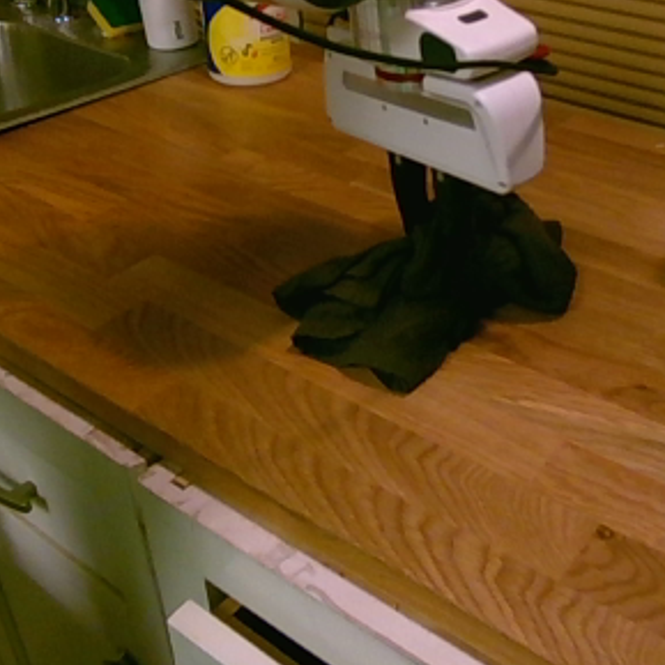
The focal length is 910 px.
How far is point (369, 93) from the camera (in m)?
0.66
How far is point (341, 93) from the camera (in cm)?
68.5
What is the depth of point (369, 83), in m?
0.66
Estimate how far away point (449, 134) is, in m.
0.60
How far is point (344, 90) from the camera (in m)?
0.68
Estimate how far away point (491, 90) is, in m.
0.56
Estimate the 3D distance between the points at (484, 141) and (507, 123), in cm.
2.3
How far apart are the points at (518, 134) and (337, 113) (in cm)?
18.3
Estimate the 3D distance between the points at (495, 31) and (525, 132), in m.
0.07
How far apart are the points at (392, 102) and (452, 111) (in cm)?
6.0
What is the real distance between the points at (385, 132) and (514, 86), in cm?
12.8
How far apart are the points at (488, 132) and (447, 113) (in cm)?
4.7
